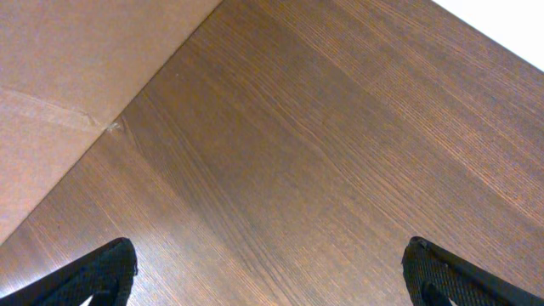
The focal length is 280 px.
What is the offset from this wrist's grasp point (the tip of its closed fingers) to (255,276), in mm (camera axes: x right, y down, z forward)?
(-23, 124, 259)

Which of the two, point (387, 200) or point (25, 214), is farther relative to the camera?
point (25, 214)

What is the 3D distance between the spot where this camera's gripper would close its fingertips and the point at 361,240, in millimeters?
277

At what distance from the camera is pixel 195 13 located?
398 millimetres

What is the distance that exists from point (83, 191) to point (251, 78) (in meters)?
0.303

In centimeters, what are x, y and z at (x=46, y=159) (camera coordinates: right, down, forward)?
(-31.1, 0.7, 37.4)

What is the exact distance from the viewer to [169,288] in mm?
371

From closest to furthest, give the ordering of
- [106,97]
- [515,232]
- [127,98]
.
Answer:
[515,232] < [106,97] < [127,98]

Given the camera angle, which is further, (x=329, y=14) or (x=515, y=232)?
(x=329, y=14)

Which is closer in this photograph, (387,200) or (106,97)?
(387,200)

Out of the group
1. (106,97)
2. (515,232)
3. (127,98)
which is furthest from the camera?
(127,98)

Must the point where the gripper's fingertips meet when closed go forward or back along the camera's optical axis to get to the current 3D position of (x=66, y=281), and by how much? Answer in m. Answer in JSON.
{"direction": "back", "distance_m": 0.031}

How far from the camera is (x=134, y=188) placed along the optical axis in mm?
399

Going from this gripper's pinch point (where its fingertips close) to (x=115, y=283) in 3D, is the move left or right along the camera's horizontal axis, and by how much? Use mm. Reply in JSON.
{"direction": "left", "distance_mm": 47}

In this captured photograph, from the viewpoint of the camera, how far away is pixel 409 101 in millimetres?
351

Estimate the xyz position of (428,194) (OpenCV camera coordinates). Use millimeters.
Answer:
(188, 49, 333)

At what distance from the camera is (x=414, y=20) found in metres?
0.363

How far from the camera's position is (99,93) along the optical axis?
365 millimetres

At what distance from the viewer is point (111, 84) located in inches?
14.63

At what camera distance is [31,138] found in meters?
0.334

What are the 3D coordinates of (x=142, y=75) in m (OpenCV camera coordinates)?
(-0.191, -0.114, 0.399)

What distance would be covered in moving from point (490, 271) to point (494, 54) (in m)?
0.261

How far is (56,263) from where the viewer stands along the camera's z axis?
405 mm

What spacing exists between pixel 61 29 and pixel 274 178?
285 millimetres

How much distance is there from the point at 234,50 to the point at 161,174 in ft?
0.684

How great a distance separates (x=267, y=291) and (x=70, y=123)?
1.112 feet

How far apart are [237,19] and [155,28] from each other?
118 mm
